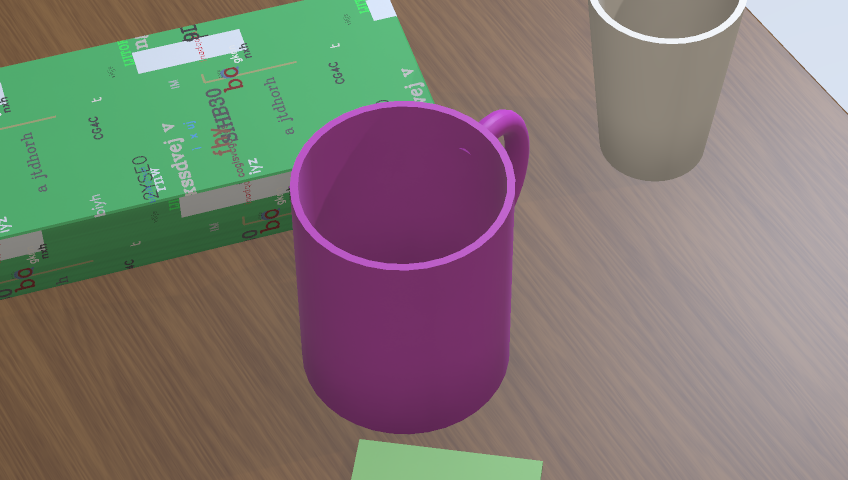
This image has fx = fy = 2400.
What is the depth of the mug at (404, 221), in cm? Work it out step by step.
Actual size ≈ 13.1 cm
Edges: (384, 431), (416, 101)
Size in pixels = √((416 - 384)² + (431 - 101)²) = 332 px
Depth = focal length · actual size / size in pixels = 2400 · 13.1 / 332 = 94.7 cm
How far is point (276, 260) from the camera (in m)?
1.001
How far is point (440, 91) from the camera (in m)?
1.063
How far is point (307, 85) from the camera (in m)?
1.013
